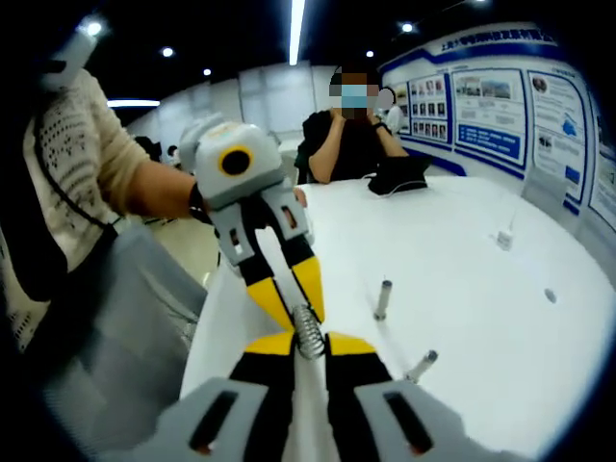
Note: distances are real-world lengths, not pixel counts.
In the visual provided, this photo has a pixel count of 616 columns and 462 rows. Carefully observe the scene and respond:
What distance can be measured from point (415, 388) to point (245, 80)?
4.56 m

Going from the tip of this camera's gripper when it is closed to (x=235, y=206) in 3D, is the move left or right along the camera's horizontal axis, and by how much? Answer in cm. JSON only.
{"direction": "left", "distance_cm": 7.4}

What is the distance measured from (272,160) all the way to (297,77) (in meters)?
4.35

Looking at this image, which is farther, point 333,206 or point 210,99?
point 210,99

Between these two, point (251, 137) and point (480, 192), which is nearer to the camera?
point (251, 137)

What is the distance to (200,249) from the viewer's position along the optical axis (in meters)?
1.91

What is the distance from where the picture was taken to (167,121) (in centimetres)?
299.4

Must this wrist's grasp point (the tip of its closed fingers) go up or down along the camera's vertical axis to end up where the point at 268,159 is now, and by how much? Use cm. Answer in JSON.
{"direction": "up", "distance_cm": 12.5}

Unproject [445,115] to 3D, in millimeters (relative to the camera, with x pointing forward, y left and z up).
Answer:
(1985, -1872, 1719)

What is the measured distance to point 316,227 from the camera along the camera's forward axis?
433mm

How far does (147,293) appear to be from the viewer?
0.721 ft

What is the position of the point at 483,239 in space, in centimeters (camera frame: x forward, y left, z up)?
(32.8, -38.0, -0.3)

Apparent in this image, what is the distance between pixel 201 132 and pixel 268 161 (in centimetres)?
6.7

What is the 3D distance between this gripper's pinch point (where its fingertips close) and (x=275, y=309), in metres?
0.03

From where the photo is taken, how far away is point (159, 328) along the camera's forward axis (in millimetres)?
212

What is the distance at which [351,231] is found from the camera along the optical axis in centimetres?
40.7

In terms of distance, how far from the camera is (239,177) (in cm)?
15.2

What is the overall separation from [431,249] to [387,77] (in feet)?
15.14

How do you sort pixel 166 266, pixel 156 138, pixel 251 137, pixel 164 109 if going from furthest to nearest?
pixel 156 138 → pixel 164 109 → pixel 166 266 → pixel 251 137

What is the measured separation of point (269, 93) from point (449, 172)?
3.54 meters

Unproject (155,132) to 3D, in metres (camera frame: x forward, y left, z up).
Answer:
(3.009, 3.429, 2.320)

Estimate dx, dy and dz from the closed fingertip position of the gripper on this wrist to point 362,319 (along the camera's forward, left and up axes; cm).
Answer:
(10.2, -5.8, -3.7)

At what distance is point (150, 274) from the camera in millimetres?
224

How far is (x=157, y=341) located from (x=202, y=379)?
9.8 cm

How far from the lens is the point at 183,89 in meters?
2.75

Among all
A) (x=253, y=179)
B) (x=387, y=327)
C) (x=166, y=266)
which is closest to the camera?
(x=253, y=179)

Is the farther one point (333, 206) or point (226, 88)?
point (226, 88)
